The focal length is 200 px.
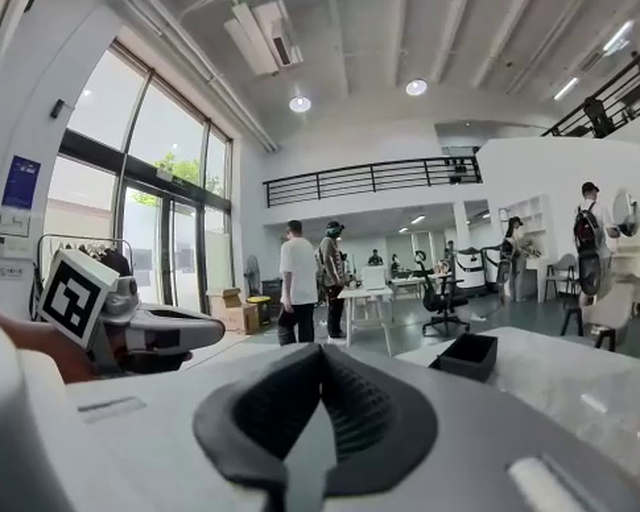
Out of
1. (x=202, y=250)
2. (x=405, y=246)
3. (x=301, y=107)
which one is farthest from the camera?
(x=405, y=246)

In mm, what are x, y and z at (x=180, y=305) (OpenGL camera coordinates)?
(-2330, -848, -2911)

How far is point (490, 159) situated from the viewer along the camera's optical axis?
3748mm

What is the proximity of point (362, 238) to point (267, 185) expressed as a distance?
14.598 ft

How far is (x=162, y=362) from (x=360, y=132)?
20.699ft

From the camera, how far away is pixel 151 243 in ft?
8.151

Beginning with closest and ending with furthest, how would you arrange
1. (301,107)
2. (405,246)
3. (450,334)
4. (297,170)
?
1. (450,334)
2. (301,107)
3. (297,170)
4. (405,246)

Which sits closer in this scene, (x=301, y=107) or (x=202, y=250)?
(x=202, y=250)

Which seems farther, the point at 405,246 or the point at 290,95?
the point at 405,246

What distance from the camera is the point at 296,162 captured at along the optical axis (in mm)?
5472

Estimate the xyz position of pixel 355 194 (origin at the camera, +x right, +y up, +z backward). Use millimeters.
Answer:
(933, 1601, -5020)

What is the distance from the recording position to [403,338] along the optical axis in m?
2.546

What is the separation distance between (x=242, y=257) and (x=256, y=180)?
2286 mm

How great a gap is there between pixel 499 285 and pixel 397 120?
512.5cm

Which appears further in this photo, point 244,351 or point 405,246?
point 405,246

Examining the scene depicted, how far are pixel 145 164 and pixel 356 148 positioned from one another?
4976mm

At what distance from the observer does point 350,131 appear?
16.942 feet

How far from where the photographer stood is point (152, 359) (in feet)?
0.513

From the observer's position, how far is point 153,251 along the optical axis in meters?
2.520

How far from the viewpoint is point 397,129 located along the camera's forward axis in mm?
4939

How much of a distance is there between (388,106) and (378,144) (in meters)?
1.396

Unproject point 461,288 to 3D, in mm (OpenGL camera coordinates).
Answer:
(3122, -746, -3871)

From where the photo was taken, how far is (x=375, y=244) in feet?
26.962
